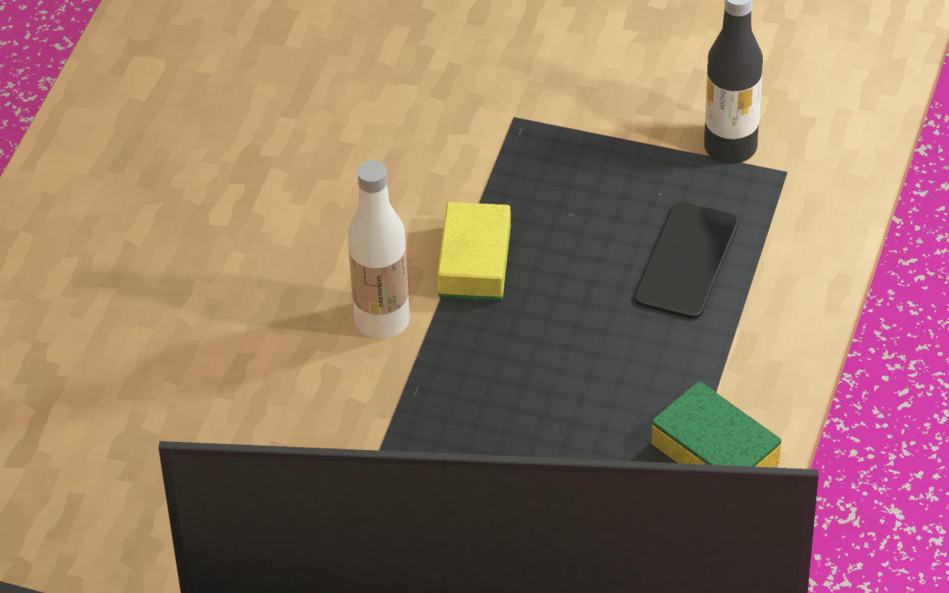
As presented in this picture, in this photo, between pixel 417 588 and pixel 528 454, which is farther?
pixel 528 454

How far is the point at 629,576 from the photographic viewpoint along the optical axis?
2944 millimetres

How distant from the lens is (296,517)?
291.3 cm

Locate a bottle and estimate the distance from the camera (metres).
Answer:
[377, 258], 3.403 metres

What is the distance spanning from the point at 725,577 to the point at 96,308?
0.907 meters

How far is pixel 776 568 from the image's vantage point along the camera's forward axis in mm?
2920

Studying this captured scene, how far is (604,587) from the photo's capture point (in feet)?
9.711

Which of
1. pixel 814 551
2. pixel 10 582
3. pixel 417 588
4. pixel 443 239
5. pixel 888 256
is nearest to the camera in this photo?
pixel 417 588

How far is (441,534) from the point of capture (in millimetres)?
2917

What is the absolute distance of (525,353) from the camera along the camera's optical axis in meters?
3.481

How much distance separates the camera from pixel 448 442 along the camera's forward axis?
3405mm

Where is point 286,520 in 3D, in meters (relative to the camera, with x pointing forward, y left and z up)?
(2.918, 0.167, -0.200)

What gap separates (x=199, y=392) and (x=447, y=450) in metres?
0.276

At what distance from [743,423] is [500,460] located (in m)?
0.586

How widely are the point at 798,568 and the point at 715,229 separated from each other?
2.413 feet

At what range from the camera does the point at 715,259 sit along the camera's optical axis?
3.552 metres

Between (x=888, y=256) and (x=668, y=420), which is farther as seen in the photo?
(x=888, y=256)

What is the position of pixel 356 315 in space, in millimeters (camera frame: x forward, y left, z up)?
(3493, 125, -20)
